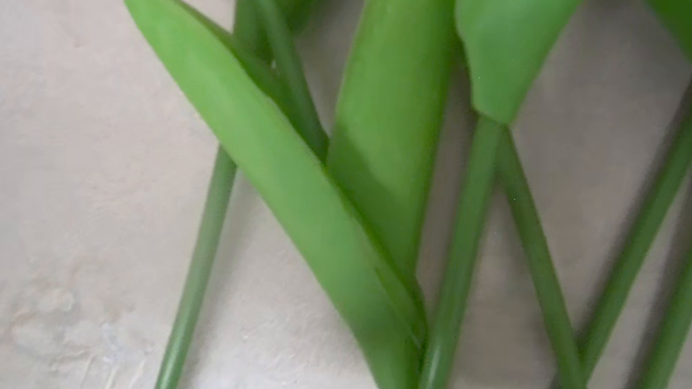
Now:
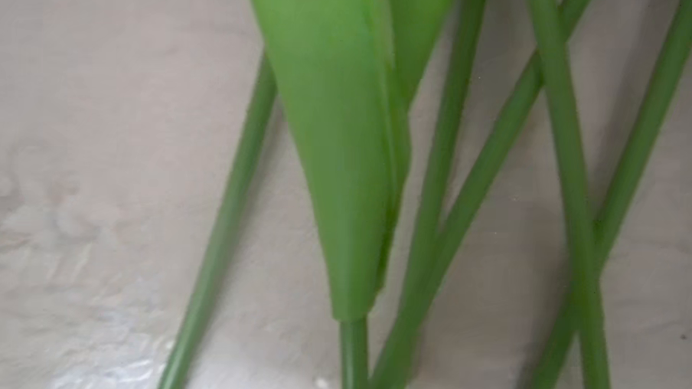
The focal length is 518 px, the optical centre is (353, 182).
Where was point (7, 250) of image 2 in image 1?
[68, 360]
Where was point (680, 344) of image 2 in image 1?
out of view
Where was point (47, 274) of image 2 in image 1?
[104, 385]
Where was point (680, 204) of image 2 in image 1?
out of view
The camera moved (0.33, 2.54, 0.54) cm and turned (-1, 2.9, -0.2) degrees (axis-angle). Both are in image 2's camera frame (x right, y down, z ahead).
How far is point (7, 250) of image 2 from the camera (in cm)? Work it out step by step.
Same point in image 1: (68, 360)
Lens distortion: small, but non-square pixels can throw off triangulation
Estimated depth ≈ 12.6 cm
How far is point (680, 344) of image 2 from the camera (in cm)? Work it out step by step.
Same point in image 1: out of view, so can't triangulate
Estimated depth ≈ 11.2 cm
